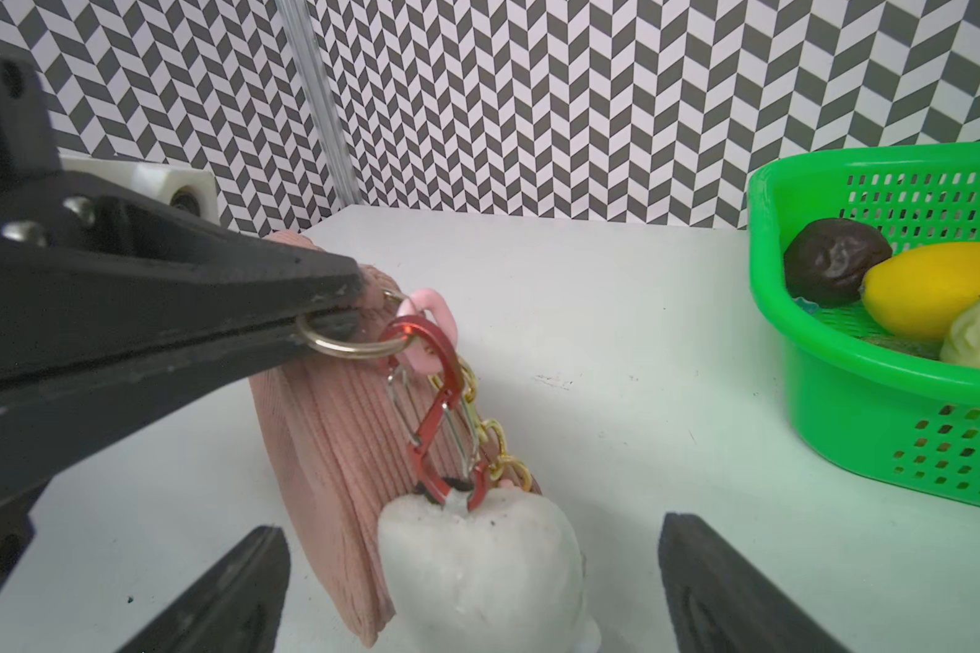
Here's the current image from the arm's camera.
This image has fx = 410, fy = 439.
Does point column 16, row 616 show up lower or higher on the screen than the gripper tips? Lower.
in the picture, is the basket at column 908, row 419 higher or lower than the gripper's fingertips Higher.
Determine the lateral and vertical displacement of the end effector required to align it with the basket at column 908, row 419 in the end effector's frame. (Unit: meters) Right 0.202 m; down 0.037 m.
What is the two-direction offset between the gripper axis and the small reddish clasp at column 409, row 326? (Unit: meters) Left 0.008 m; up 0.036 m.
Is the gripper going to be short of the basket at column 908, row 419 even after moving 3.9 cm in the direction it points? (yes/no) Yes.
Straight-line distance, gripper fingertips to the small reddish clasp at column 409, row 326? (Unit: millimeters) 45 mm.
